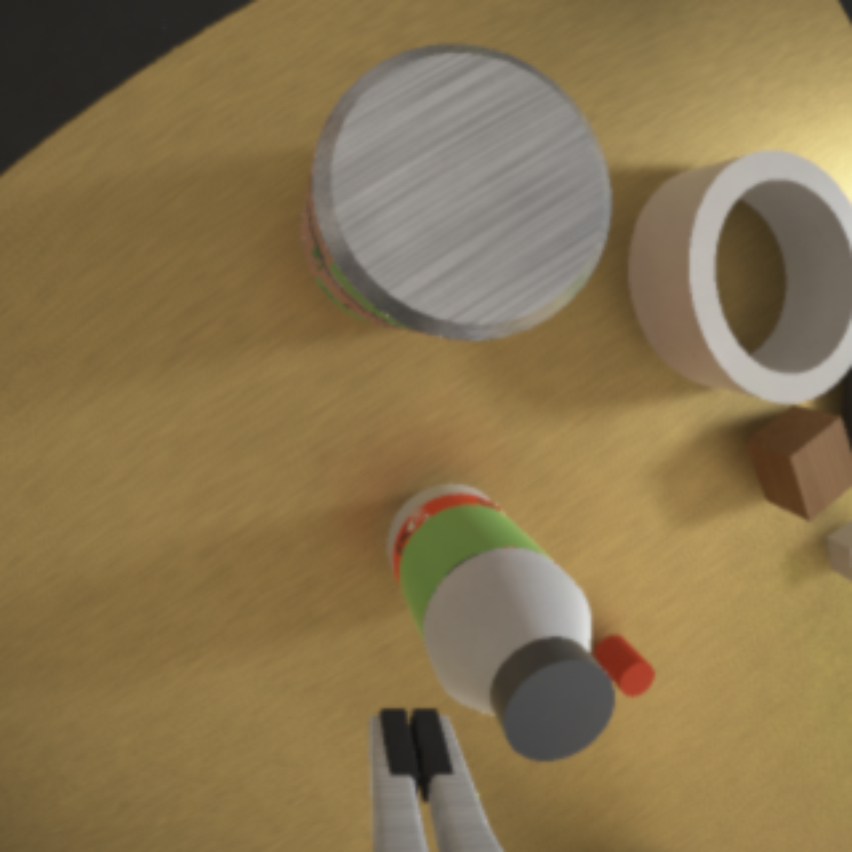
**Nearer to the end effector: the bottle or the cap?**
bottle

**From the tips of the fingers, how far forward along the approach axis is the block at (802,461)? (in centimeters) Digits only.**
12

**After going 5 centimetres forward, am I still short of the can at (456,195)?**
No

